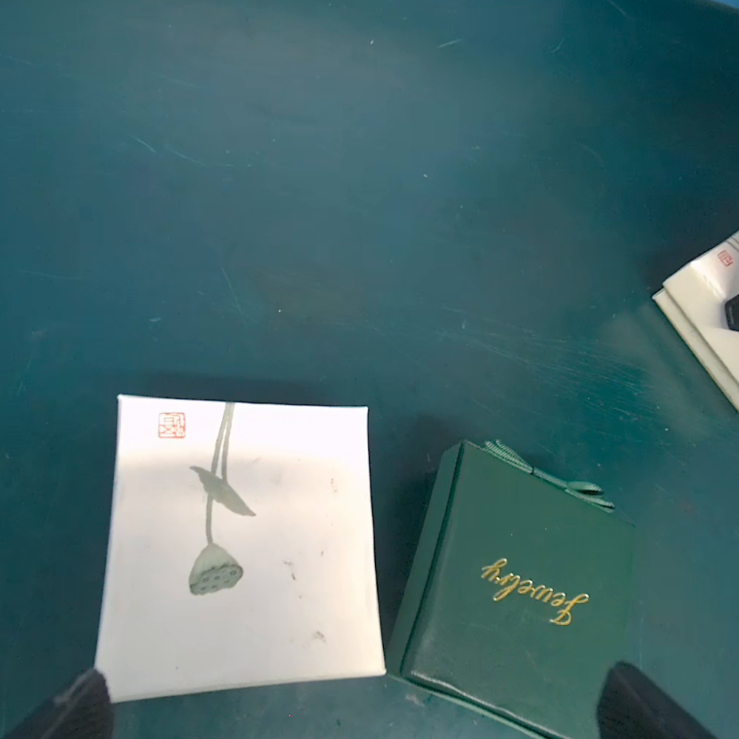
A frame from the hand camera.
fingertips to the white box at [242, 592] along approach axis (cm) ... 4.7
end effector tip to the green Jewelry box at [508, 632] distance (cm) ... 9.9
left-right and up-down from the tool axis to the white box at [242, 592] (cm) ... left: 3.5, down: 3.6
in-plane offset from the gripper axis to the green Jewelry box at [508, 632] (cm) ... right: 5.3, down: 6.3
